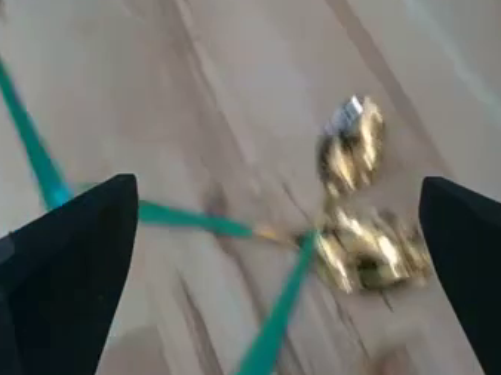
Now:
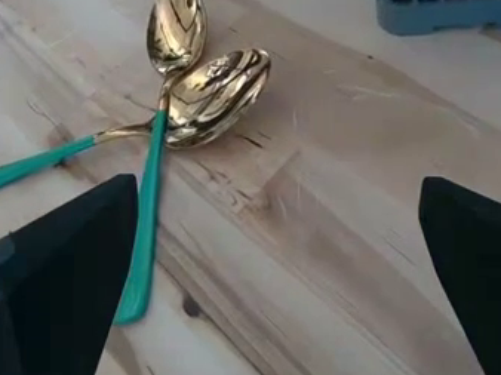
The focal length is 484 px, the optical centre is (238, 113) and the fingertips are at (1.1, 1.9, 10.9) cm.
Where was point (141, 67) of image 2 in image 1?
[306, 161]
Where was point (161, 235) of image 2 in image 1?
[285, 346]
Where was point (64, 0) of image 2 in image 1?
[247, 34]
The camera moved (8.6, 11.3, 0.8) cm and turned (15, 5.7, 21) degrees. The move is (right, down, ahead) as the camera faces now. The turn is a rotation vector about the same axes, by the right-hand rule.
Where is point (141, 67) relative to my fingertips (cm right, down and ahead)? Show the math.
Same point in image 1: (306, 161)
Lens distortion: small
Corrected for the turn = (306, 161) rotated by (-15, -5.7, -21) degrees = (298, 271)
Shift in y = 271 - 67 = 204 px
Pixels from centre = 271 - 113 = 158 px
Depth = (focal length * move down - pixels from centre * move ahead) / shift = (484 * 11.3 - 158 * 0.8) / 204 = (5469.2 - 126.4) / 204 = 5342.8 / 204 = 26.2 cm
Right of the camera = (x - centre x) * depth / focal length = (141 - 238) * 26.2 / 484 = -5.3 cm
Down from the camera = (y - centre y) * depth / focal length = (67 - 113) * 26.2 / 484 = -2.5 cm
From the fingertips = (right, down, depth) - fingertips = (-5.3, -2.5, 26.2) - (1.1, 1.9, 10.9) = (-6.4, -4.4, 15.3) cm
Between the fingers? no
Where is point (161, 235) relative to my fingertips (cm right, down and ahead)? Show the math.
Same point in image 1: (285, 346)
Lens distortion: small
Corrected for the turn = (285, 346) rotated by (-15, -5.7, -21) degrees = (360, 490)
Shift in y = 490 - 235 = 255 px
Pixels from centre = 490 - 113 = 377 px
Depth = (focal length * move down - pixels from centre * move ahead) / shift = (484 * 11.3 - 377 * 0.8) / 255 = (5469.2 - 301.6) / 255 = 5167.6 / 255 = 20.3 cm
Right of the camera = (x - centre x) * depth / focal length = (161 - 238) * 20.3 / 484 = -3.2 cm
Down from the camera = (y - centre y) * depth / focal length = (235 - 113) * 20.3 / 484 = 5.1 cm
From the fingertips = (right, down, depth) - fingertips = (-3.2, 5.1, 20.3) - (1.1, 1.9, 10.9) = (-4.3, 3.2, 9.4) cm
Between the fingers? no
